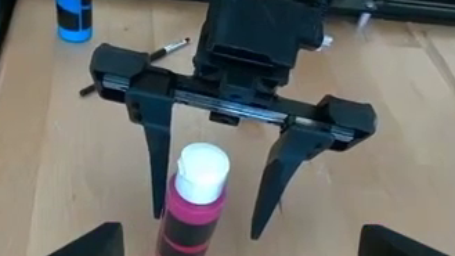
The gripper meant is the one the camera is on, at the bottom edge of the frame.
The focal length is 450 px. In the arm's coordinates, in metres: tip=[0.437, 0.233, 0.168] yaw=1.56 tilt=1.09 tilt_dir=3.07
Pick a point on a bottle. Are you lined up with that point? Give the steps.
Bottle: pixel (188, 211)
Going straight down, the gripper lands: below the image
Error right in the image ~ -0.006 m
Error up in the image ~ 0.087 m
Image right, in the arm's axes = (cos(yaw), sin(yaw)) = (cos(1.56), sin(1.56)) = (0.011, 1.000)
Image up, in the arm's axes = (-sin(yaw), cos(yaw)) = (-1.000, 0.011)
Move = error right * image right + error up * image up = -0.006 * (0.011, 1.000) + 0.087 * (-1.000, 0.011) = (-0.087, -0.005) m
New position = tip + move = (0.437, 0.233) + (-0.087, -0.005) = (0.350, 0.228) m
Distance to move = sqrt((-0.087)**2 + (-0.005)**2) = 0.087 m
Lined up (within 0.02 m)? 0.087 >= 0.02, so no
